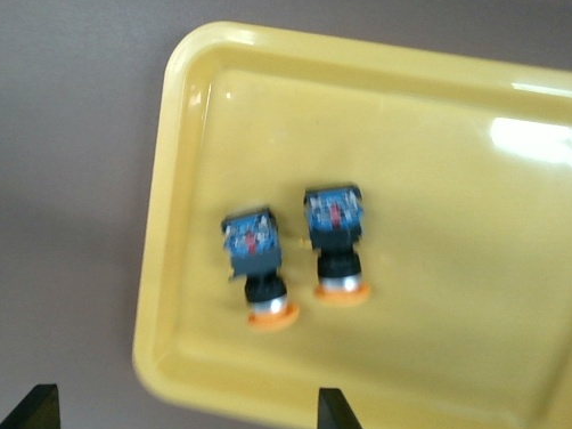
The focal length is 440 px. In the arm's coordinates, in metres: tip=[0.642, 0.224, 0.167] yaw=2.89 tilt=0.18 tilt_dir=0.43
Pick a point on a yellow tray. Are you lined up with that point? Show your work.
Yellow tray: pixel (458, 365)
Going straight down, the gripper lands at: (232, 278)
Error right in the image: about 0.165 m
Error up in the image: about -0.072 m
Image right, in the arm's axes = (cos(yaw), sin(yaw)) = (cos(2.89), sin(2.89)) = (-0.969, 0.249)
Image up, in the arm's axes = (-sin(yaw), cos(yaw)) = (-0.249, -0.969)
Move = error right * image right + error up * image up = 0.165 * (-0.969, 0.249) + (-0.072) * (-0.249, -0.969) = (-0.142, 0.111) m
Goal = tip + move = (0.642, 0.224) + (-0.142, 0.111) = (0.500, 0.335) m
Distance to move = sqrt((-0.142)^2 + 0.111^2) = 0.180 m
Lined up (within 0.02 m)? 0.180 >= 0.02, so no
